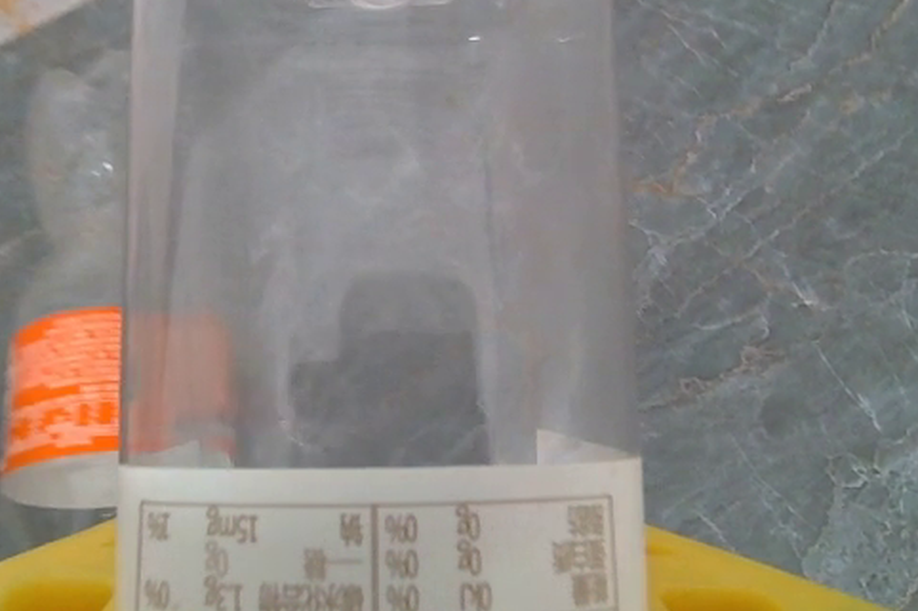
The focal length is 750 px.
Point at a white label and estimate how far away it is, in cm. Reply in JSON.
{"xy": [458, 596], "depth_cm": 5.0}
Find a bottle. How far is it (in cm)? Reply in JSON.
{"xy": [381, 473], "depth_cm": 5.3}
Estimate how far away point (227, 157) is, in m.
0.071
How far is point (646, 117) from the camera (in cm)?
30.2
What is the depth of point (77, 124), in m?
0.306
